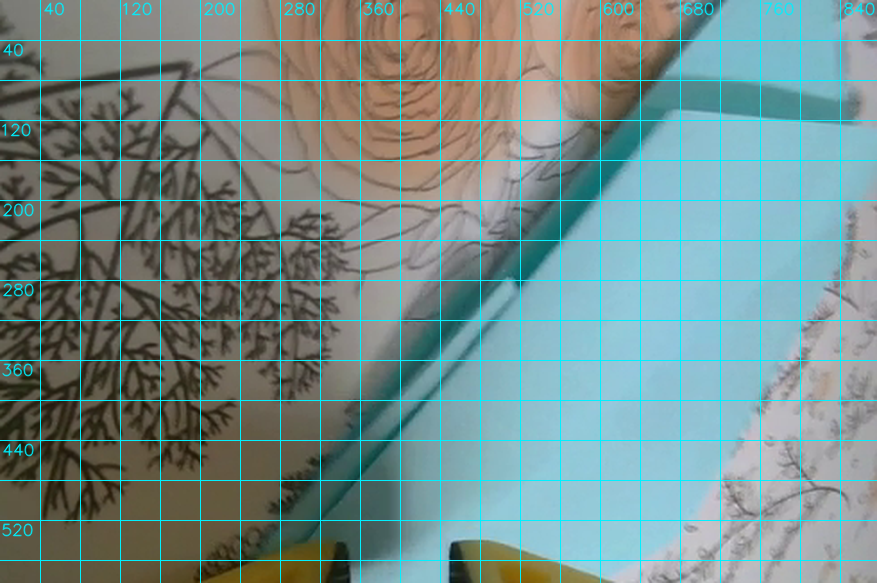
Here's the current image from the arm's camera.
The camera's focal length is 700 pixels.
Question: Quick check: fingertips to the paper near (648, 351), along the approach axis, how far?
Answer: 0.048 m

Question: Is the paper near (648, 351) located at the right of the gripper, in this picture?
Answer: yes

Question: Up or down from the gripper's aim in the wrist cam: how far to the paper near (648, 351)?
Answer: up: 0.008 m

